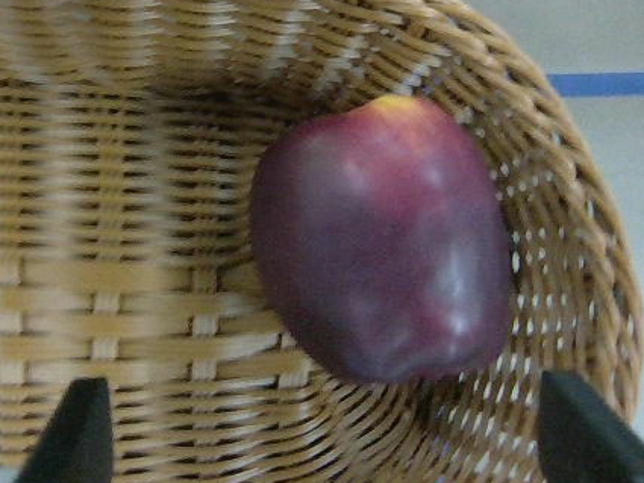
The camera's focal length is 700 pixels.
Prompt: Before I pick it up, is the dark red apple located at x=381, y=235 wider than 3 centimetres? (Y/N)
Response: Y

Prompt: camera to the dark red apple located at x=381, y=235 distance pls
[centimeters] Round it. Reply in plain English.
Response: The scene depth at the dark red apple located at x=381, y=235 is 20 centimetres.

